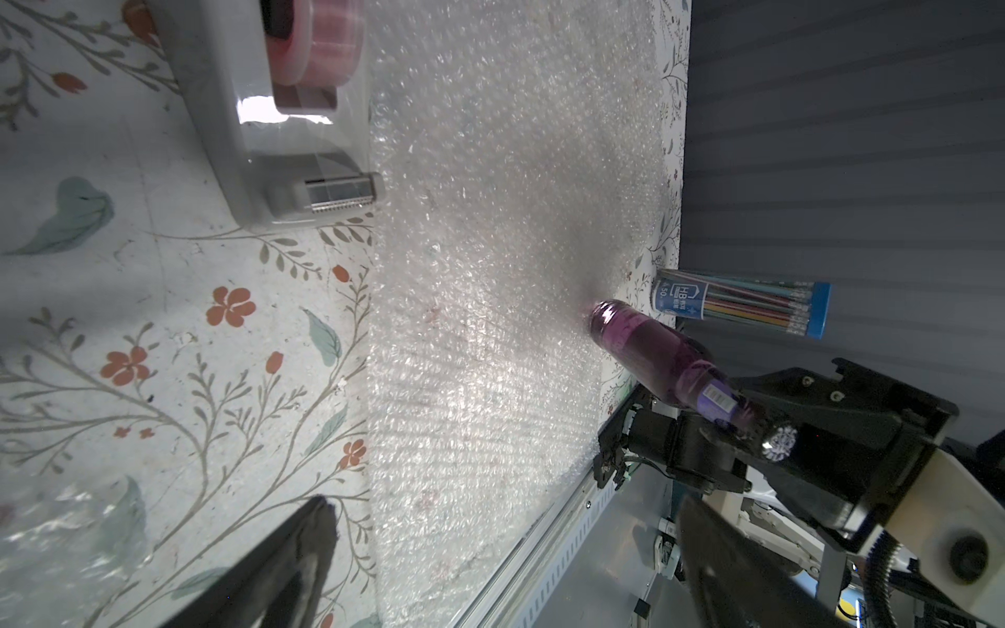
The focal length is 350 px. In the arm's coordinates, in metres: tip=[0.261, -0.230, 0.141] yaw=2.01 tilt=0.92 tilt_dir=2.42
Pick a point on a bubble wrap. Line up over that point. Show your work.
Bubble wrap: pixel (518, 153)
Spot straight below the gripper: (309, 397)
Offset right in the image ≈ 0.158 m
Offset up in the image ≈ 0.137 m
Image right, in the arm's axes = (cos(yaw), sin(yaw)) = (cos(2.01), sin(2.01)) = (-0.425, 0.905)
Image up, in the arm's axes = (-sin(yaw), cos(yaw)) = (-0.905, -0.425)
Move = offset right · image right + offset up · image up = 0.158 · (-0.425, 0.905) + 0.137 · (-0.905, -0.425) = (-0.191, 0.085) m
Target = tip + move = (0.261, -0.230) + (-0.191, 0.085) = (0.070, -0.145) m
Distance to move = √((-0.191)² + 0.085²) = 0.209 m
Lined up before the move (within 0.02 m)? 0.209 ≥ 0.02, so no
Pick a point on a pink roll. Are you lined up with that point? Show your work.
Pink roll: pixel (312, 59)
Spot straight below the gripper: (309, 397)
Offset right in the image ≈ -0.010 m
Offset up in the image ≈ 0.125 m
Image right, in the arm's axes = (cos(yaw), sin(yaw)) = (cos(2.01), sin(2.01)) = (-0.425, 0.905)
Image up, in the arm's axes = (-sin(yaw), cos(yaw)) = (-0.905, -0.425)
Move = offset right · image right + offset up · image up = -0.010 · (-0.425, 0.905) + 0.125 · (-0.905, -0.425) = (-0.109, -0.062) m
Target = tip + move = (0.261, -0.230) + (-0.109, -0.062) = (0.152, -0.292) m
Distance to move = √((-0.109)² + (-0.062)²) = 0.125 m
Lined up (within 0.02 m)? 0.125 ≥ 0.02, so no
